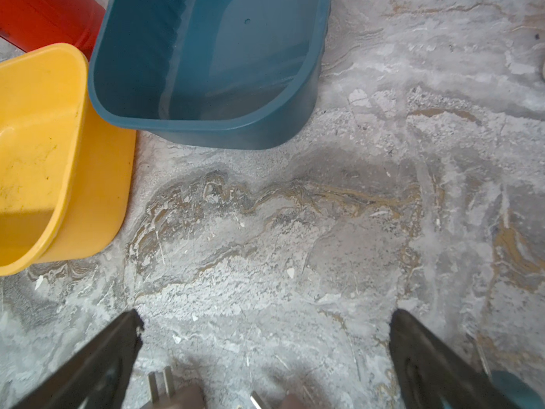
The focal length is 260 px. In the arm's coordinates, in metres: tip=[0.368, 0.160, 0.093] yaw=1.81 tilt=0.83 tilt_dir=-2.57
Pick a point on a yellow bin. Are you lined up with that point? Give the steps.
Yellow bin: at (18, 164)
Where the gripper would land if it went straight down: (312, 302)
Error right in the picture: about -0.325 m
Error up in the picture: about 0.120 m
Picture right, in the arm's axes = (cos(yaw), sin(yaw)) = (cos(1.81), sin(1.81)) = (-0.237, 0.972)
Picture up, in the arm's axes = (-sin(yaw), cos(yaw)) = (-0.972, -0.237)
Move = error right * picture right + error up * picture up = -0.325 * (-0.237, 0.972) + 0.120 * (-0.972, -0.237) = (-0.040, -0.344) m
New position = tip + move = (0.368, 0.160) + (-0.040, -0.344) = (0.328, -0.184) m
Length of the move = sqrt((-0.040)^2 + (-0.344)^2) = 0.346 m
Lined up (within 0.02 m)? 0.346 >= 0.02, so no
